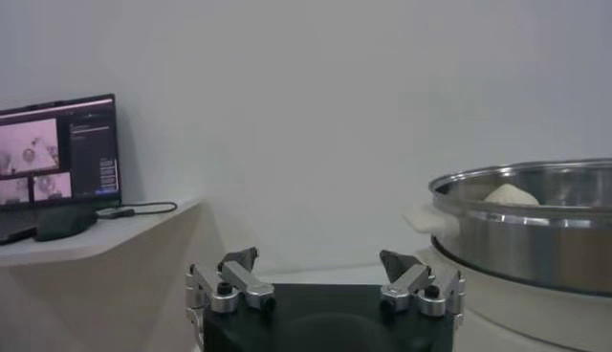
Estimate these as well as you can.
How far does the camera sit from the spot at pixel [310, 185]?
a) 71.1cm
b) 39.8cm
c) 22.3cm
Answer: a)
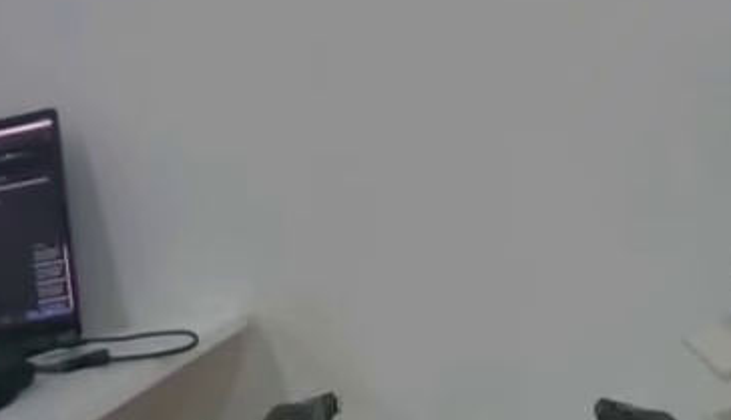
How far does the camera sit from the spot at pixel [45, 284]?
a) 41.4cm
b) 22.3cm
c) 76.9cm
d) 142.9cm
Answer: c)
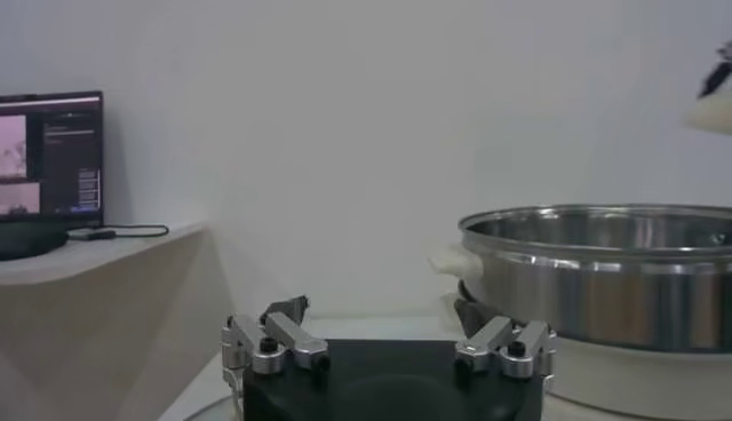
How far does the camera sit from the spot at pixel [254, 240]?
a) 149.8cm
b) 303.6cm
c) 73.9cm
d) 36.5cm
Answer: c)
